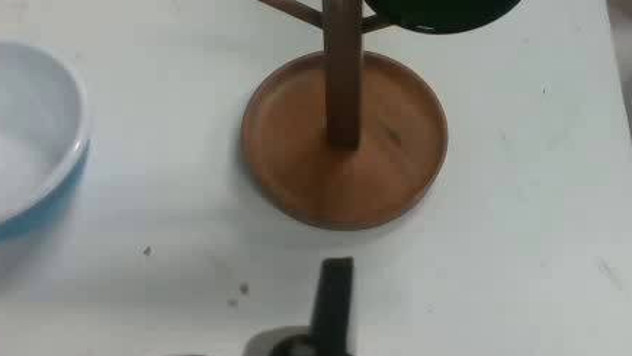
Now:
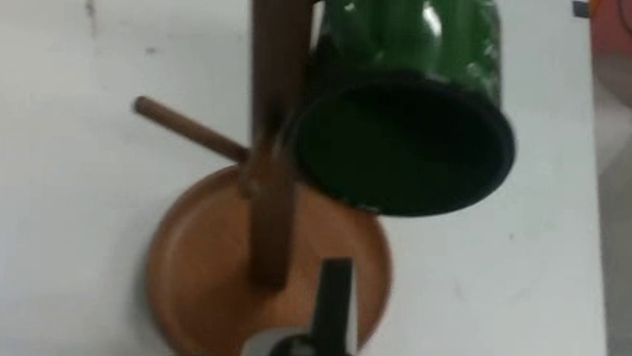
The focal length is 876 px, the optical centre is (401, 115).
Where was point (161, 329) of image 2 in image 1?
[261, 187]
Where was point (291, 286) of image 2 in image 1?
[363, 146]
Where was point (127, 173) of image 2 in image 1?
[210, 77]
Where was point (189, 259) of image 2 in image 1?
[274, 134]
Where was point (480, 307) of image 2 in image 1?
[523, 149]
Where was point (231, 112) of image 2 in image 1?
[289, 20]
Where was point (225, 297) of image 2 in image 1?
[309, 159]
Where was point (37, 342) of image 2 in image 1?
[160, 211]
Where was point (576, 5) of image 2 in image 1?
out of view
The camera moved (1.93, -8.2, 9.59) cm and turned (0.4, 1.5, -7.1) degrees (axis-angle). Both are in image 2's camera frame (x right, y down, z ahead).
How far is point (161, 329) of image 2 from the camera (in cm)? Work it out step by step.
In image 1: (261, 187)
Lens distortion: small
Without the rotation = (261, 187) rotated by (-0.4, -1.5, 7.1) degrees = (229, 174)
Parallax in y = 174 - 329 = -155 px
Pixels from centre = 174 - 115 = 59 px
Depth = (focal length × move down - pixels from centre × move ahead) / parallax = (876 × (-8.2) - 59 × 9.59) / (-155) = (-7183.2 - 565.81) / (-155) = -7749.01 / (-155) = 50.0 cm
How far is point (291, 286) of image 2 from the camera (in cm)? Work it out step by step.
In image 1: (363, 146)
Lens distortion: small
Without the rotation = (363, 146) rotated by (-0.4, -1.5, 7.1) degrees = (336, 146)
Parallax in y = 146 - 286 = -140 px
Pixels from centre = 146 - 115 = 31 px
Depth = (focal length × move down - pixels from centre × move ahead) / parallax = (876 × (-8.2) - 31 × 9.59) / (-140) = (-7183.2 - 297.29) / (-140) = -7480.49 / (-140) = 53.4 cm
